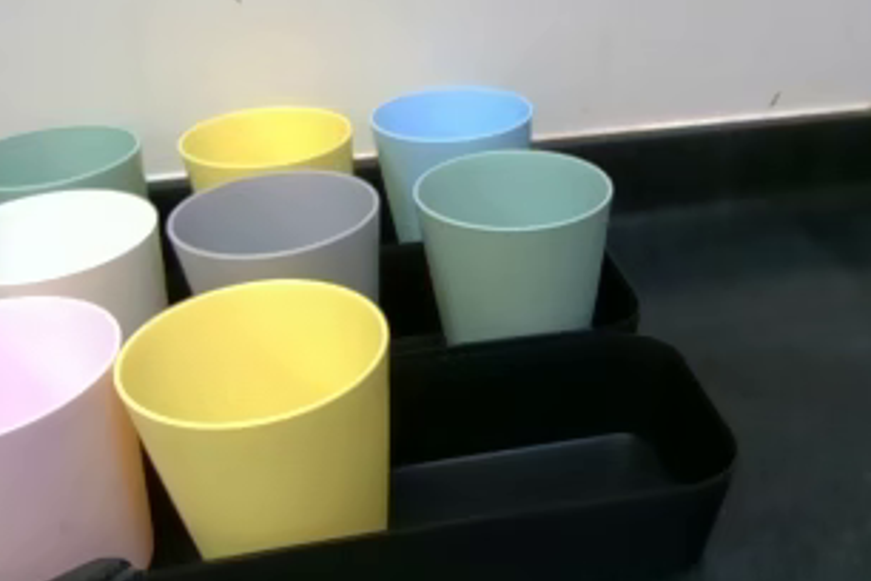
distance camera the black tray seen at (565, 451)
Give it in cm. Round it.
35 cm
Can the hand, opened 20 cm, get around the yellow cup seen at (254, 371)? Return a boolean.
true
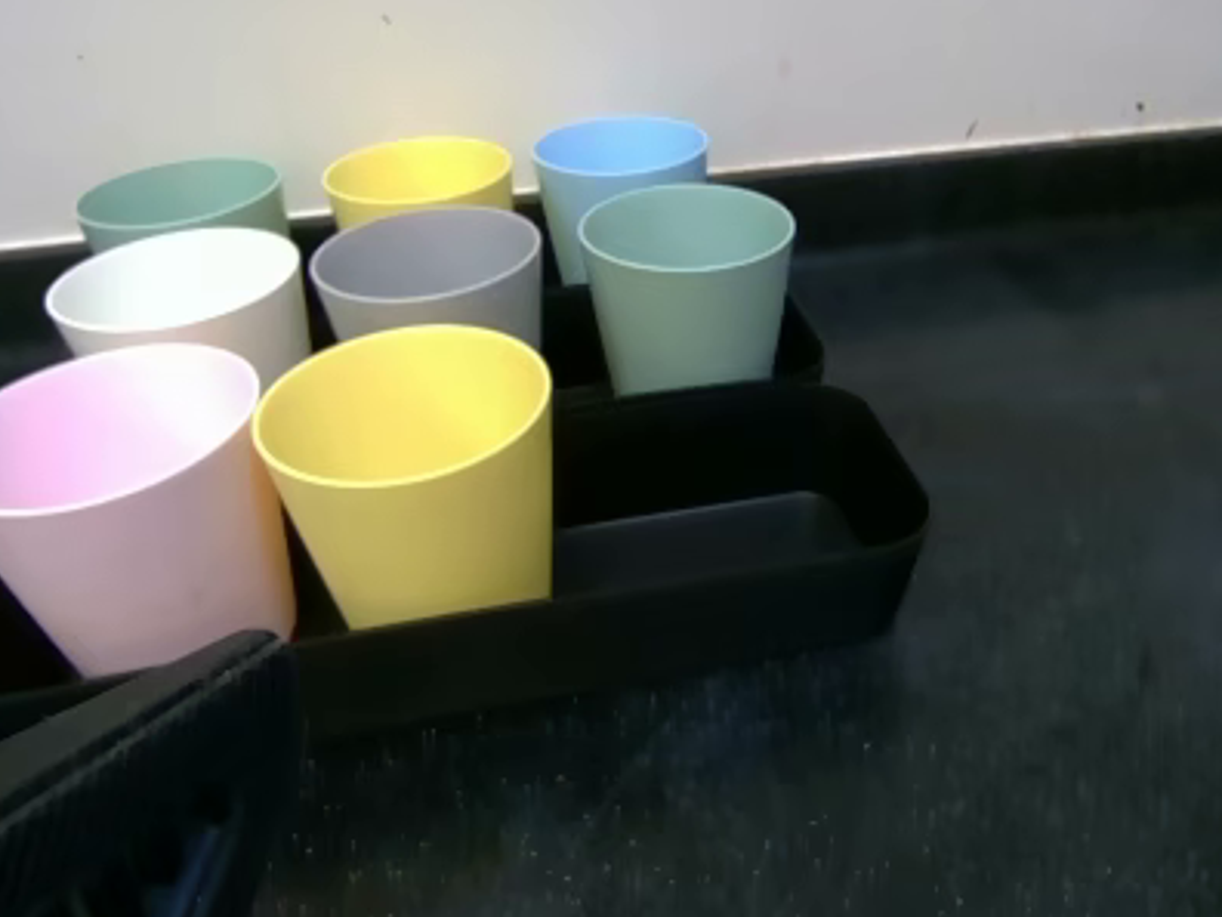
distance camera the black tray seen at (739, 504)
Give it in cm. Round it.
35 cm
